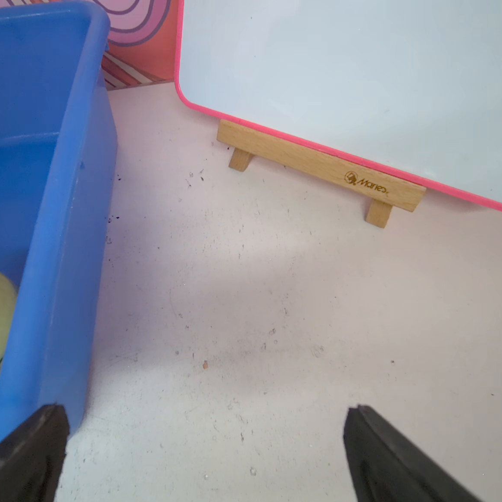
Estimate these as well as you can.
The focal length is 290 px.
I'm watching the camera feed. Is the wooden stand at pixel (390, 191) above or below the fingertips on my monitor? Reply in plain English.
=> In the photo, the wooden stand at pixel (390, 191) is above the fingertips.
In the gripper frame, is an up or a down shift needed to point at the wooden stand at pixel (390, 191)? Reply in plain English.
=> In the gripper's own frame, the vertical direction toward the wooden stand at pixel (390, 191) is up.
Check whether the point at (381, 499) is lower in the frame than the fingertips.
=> Yes.
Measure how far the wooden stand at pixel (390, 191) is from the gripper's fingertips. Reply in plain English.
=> The Euclidean distance from the gripper fingertips to the wooden stand at pixel (390, 191) is 23.9 centimeters.
